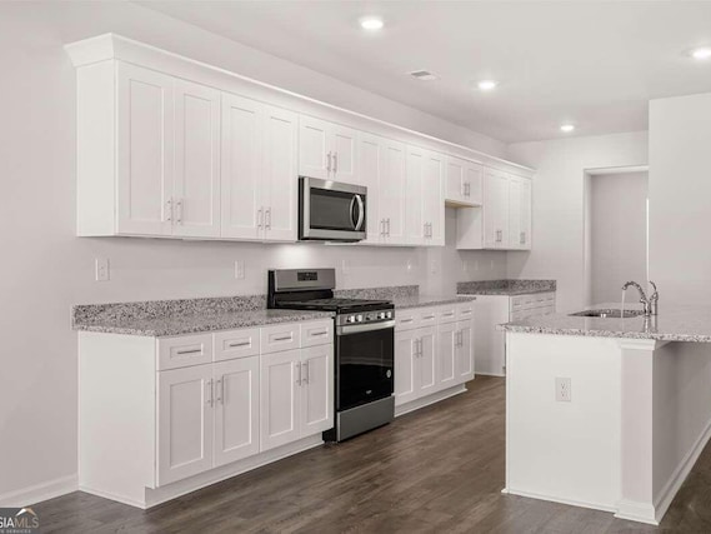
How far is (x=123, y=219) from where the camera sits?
3.48 m

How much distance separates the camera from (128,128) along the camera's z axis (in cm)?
352

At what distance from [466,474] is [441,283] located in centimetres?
340

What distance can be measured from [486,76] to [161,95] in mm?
2819

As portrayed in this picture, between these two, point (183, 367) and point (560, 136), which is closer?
point (183, 367)

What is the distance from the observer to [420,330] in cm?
555

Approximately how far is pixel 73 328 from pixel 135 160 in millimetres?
958

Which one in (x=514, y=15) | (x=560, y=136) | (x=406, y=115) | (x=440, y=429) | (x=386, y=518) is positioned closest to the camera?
(x=386, y=518)

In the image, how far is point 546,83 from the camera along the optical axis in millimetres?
5663

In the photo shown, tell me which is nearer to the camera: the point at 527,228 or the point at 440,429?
the point at 440,429

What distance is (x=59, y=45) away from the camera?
11.8 feet

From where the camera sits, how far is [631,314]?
14.7ft

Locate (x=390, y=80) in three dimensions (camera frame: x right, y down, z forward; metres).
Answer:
(0.29, -1.52, 5.54)

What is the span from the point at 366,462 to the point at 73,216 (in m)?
2.21

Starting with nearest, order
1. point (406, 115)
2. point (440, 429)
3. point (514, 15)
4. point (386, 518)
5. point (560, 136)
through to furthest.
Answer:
point (386, 518) → point (514, 15) → point (440, 429) → point (406, 115) → point (560, 136)

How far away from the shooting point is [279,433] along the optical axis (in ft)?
13.4

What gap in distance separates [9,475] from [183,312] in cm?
129

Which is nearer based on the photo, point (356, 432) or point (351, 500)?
point (351, 500)

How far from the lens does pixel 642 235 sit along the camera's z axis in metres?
9.05

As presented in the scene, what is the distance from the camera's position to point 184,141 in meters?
3.83

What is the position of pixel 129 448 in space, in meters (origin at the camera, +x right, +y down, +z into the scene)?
(-1.14, 0.92, 3.43)

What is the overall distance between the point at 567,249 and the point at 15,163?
6.53 m

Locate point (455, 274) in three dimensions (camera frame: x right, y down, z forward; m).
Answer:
(1.10, 0.08, 7.44)
